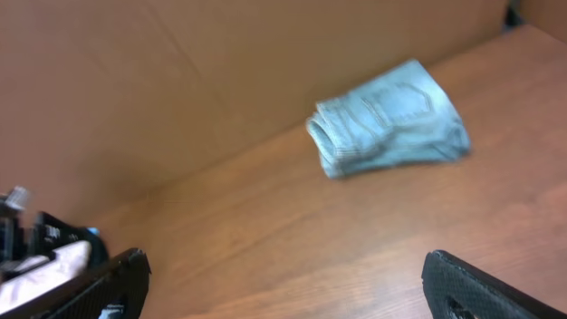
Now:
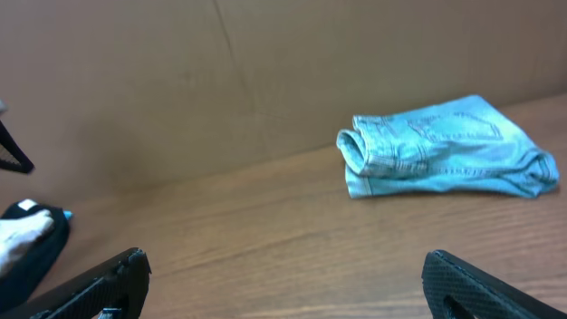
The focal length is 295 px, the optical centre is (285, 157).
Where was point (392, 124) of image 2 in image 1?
[350, 104]
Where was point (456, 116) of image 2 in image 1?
[399, 88]
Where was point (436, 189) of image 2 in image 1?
[389, 165]
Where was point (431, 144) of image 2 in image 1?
[382, 130]
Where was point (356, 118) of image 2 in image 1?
[319, 106]
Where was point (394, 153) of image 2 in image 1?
[355, 146]
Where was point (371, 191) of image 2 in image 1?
[343, 172]
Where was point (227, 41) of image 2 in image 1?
[192, 67]
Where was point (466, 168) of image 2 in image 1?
[408, 144]
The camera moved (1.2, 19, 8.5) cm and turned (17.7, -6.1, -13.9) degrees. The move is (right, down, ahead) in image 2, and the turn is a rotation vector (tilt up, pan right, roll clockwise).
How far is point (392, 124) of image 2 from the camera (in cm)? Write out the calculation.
In image 1: (350, 104)
Lens distortion: small
Without the rotation = (350, 104) rotated by (-17.7, 6.1, 13.9) degrees = (384, 217)
Shift in y = 217 − 124 = 93 px
Pixels from centre = 217 − 157 = 60 px
Depth = (focal length × move down − pixels from centre × move ahead) / shift = (295 × 19 − 60 × 8.5) / 93 = (5605 − 510) / 93 = 5095 / 93 = 54.8 cm
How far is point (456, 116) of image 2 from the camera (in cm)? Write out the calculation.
In image 1: (399, 88)
Lens distortion: small
Without the rotation = (399, 88) rotated by (-17.7, 6.1, 13.9) degrees = (438, 213)
Shift in y = 213 − 116 = 97 px
Pixels from centre = 213 − 157 = 56 px
Depth = (focal length × move down − pixels from centre × move ahead) / shift = (295 × 19 − 56 × 8.5) / 97 = (5605 − 476) / 97 = 5129 / 97 = 52.9 cm
